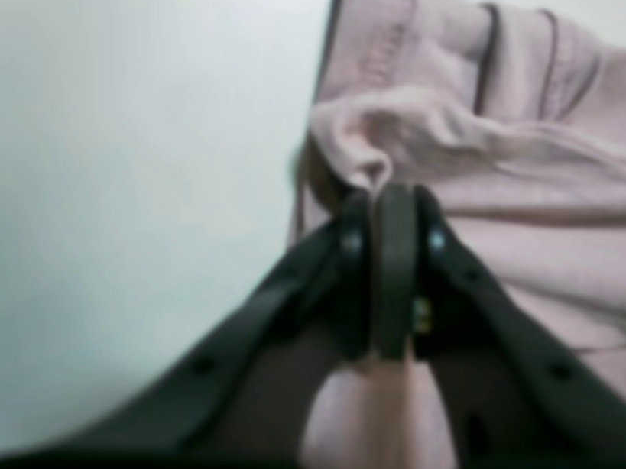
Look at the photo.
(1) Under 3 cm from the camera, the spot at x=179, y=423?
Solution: nope
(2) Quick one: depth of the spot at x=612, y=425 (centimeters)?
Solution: ~4.8 cm
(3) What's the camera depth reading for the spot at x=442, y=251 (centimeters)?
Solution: ~9.3 cm
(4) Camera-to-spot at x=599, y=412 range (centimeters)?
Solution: ~5.1 cm
